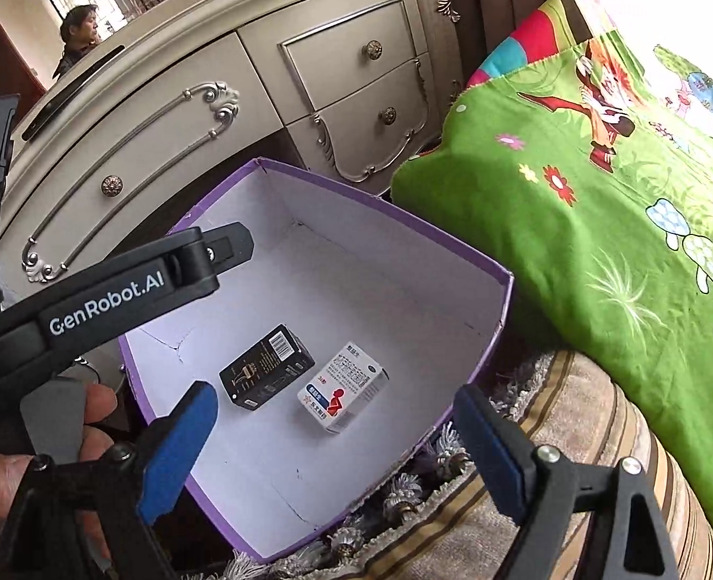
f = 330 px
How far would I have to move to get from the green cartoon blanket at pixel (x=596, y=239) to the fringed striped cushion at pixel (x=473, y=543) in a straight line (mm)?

208 millimeters

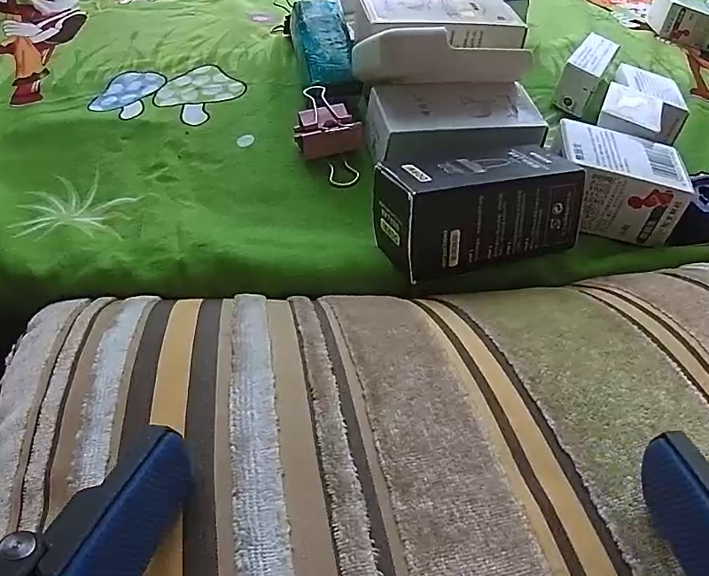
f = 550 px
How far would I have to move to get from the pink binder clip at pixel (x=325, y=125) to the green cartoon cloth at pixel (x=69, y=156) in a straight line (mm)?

149 millimeters

